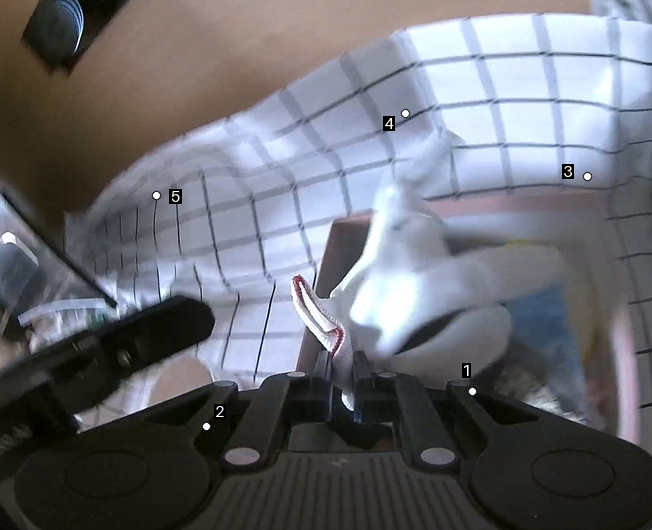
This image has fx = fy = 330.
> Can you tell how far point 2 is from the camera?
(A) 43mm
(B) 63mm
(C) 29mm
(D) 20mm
B
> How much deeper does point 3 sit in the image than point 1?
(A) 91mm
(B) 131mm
A
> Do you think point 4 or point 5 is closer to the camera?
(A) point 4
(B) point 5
A
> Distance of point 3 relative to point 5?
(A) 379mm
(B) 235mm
A
